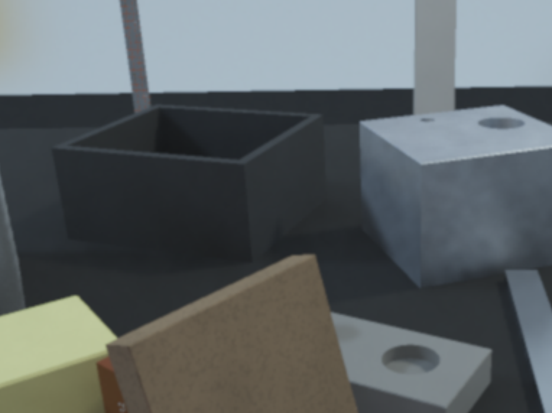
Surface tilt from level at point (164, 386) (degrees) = 73°
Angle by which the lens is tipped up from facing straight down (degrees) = 70°
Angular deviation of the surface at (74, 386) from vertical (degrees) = 0°
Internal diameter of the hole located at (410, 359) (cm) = 2.5 cm
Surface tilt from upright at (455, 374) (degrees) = 90°
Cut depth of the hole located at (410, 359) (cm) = 0.7 cm
